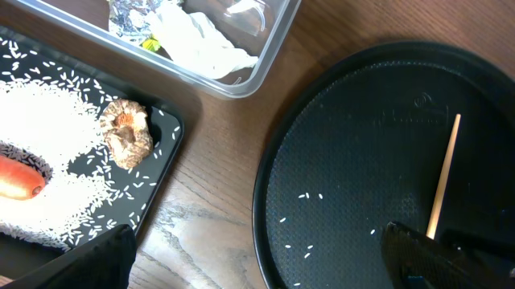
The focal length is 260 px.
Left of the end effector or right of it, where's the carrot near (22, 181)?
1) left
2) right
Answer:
1
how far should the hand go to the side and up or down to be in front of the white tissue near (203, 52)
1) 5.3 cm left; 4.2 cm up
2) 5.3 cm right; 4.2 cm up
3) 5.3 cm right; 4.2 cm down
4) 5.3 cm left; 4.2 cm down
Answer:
1
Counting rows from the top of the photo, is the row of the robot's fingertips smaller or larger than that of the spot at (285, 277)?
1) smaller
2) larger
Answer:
1
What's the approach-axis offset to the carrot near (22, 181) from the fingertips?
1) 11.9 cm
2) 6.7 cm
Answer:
1
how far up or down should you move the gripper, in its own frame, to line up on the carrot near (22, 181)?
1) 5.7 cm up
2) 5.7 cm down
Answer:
2
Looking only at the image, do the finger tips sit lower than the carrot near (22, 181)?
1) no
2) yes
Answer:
2
